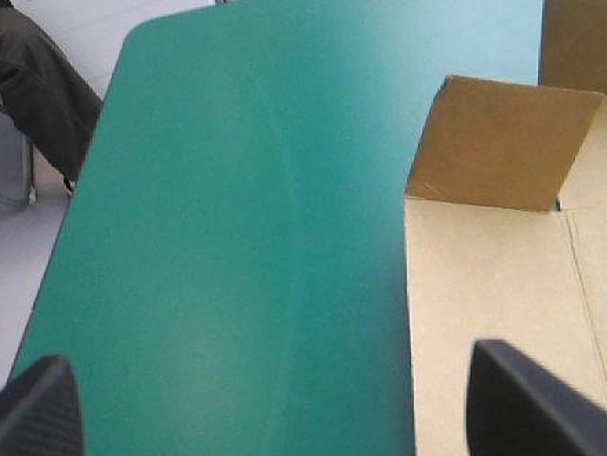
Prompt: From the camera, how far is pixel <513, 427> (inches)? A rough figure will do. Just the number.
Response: 4

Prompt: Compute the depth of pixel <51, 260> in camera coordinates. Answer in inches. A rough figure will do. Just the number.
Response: 20

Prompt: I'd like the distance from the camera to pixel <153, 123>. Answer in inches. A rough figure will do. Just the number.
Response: 23

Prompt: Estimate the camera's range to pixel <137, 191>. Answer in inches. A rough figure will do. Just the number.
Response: 21

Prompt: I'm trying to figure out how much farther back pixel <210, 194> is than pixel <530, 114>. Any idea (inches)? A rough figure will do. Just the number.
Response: 5

